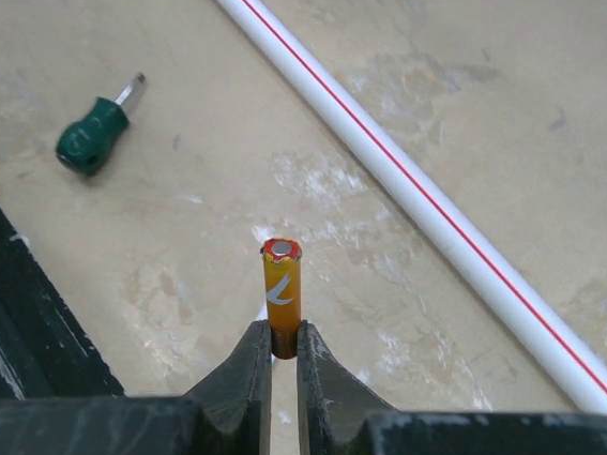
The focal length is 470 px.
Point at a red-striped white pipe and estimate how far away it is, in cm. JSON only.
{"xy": [591, 384], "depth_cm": 23.6}
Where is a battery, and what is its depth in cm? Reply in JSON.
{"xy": [282, 252], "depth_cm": 12.4}
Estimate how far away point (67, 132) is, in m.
0.341
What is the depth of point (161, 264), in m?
0.331
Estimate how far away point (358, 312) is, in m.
0.294
